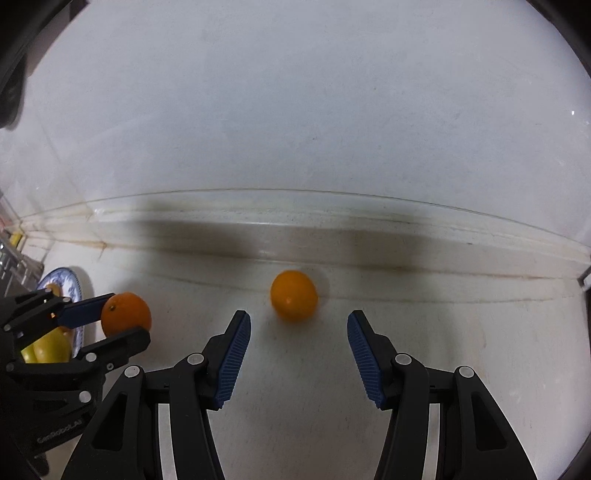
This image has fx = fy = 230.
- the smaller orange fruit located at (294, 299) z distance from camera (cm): 14.3
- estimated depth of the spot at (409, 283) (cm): 17.2
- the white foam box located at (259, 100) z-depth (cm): No white foam box in this image
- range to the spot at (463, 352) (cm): 13.4
